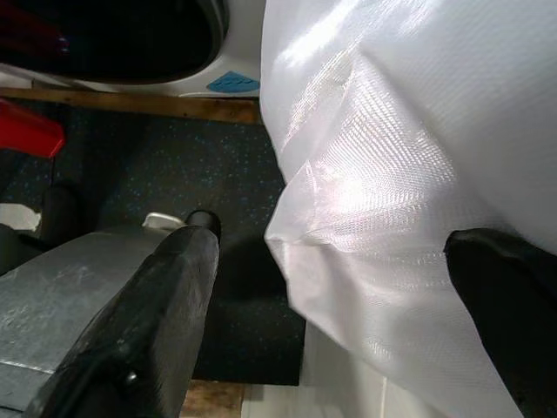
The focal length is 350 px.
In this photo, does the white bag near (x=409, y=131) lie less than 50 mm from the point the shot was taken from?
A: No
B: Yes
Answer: A
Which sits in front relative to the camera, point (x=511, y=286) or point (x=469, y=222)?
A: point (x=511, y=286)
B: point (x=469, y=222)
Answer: A
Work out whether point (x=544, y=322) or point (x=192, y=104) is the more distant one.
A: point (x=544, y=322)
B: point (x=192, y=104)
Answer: B
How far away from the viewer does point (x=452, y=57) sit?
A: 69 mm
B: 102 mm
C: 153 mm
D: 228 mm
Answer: A
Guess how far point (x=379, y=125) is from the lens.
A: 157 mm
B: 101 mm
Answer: B
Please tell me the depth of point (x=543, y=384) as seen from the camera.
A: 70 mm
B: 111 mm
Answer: A
